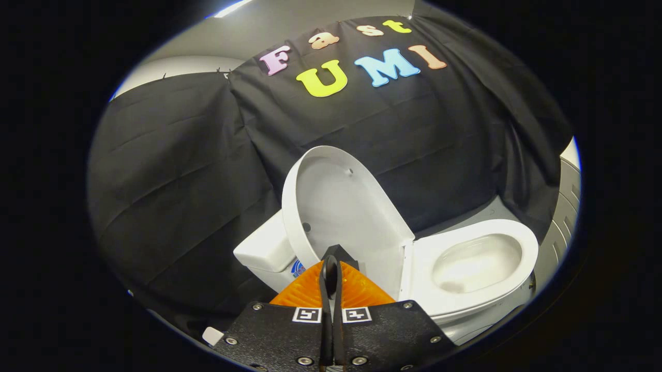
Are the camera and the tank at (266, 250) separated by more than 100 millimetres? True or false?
true
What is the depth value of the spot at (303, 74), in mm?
Depth: 901 millimetres.
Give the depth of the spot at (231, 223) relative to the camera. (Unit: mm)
Around 800 millimetres.
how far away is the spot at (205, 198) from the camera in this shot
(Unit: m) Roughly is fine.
0.71 metres.
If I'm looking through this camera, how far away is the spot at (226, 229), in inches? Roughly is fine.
I'd say 30 inches.
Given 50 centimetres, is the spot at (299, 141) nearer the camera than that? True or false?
false
